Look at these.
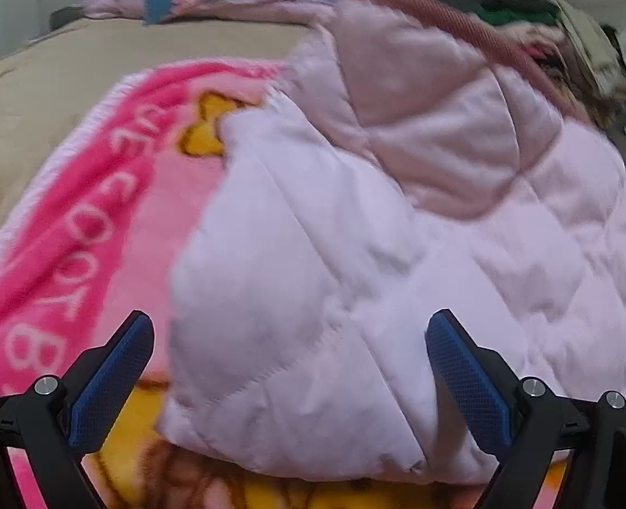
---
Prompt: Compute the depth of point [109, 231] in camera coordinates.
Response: 9.3 inches.

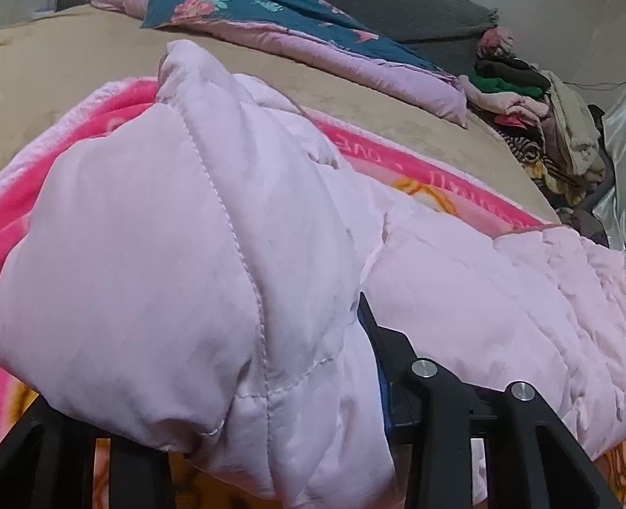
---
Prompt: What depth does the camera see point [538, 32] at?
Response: 61.7 inches.

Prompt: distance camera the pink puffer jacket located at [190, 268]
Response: 2.3 inches.

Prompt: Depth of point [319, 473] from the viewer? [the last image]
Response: 2.7 inches.

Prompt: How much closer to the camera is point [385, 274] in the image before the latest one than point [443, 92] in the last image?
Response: 38.3 inches.

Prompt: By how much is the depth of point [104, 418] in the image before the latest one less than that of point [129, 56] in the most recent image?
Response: 22.4 inches.

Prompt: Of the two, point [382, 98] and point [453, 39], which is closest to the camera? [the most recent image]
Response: Point [382, 98].

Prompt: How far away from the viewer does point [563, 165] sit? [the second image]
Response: 55.5 inches.

